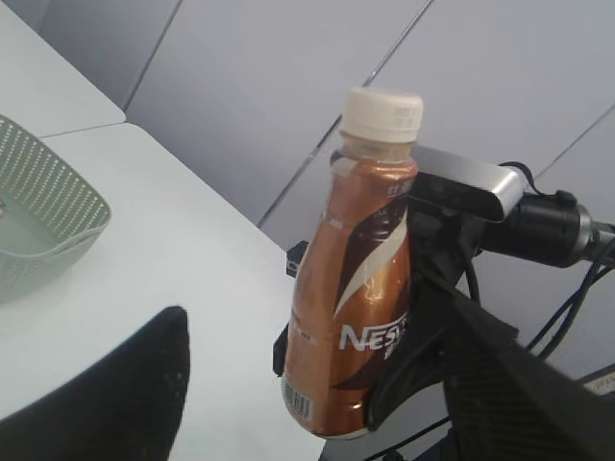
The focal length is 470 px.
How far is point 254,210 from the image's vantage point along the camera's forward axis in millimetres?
1142

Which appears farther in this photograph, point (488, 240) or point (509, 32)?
point (509, 32)

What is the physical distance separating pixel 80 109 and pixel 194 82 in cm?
30.2

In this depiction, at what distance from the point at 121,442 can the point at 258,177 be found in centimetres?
103.7

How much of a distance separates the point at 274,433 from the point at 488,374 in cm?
53.8

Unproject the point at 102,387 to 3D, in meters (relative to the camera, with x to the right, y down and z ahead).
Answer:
(-0.035, 0.029, 0.082)

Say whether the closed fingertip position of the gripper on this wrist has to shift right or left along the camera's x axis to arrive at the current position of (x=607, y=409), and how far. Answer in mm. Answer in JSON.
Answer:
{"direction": "right", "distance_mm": 44}

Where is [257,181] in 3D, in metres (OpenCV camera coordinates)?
(-0.120, -0.081, 1.110)

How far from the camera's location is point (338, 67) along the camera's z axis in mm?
989

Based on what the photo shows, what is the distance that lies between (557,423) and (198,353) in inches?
22.29

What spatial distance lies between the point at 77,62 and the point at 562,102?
1.066 metres

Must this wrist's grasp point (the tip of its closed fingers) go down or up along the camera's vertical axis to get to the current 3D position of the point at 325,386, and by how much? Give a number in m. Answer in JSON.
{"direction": "down", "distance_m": 0.046}

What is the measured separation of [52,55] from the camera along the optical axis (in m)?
0.882

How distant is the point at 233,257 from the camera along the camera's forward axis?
76.8 cm

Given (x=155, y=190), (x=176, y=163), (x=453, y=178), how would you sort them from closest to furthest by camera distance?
(x=453, y=178), (x=155, y=190), (x=176, y=163)

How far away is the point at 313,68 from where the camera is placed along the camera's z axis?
0.998 m

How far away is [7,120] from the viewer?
56.5cm

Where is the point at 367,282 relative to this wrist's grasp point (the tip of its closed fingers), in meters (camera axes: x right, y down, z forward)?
(0.023, -0.004, 0.077)

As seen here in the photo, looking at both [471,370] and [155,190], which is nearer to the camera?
[471,370]

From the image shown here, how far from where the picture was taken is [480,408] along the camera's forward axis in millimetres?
97

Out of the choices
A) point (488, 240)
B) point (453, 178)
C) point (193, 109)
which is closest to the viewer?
point (453, 178)

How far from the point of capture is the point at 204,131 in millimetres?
1092

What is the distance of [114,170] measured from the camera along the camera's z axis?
0.752m

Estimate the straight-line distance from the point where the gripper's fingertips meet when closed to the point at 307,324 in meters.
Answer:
0.091

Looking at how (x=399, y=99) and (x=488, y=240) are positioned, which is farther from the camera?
(x=488, y=240)

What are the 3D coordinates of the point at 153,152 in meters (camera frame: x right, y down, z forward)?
(-0.278, -0.114, 0.852)

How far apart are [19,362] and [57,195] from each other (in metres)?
0.204
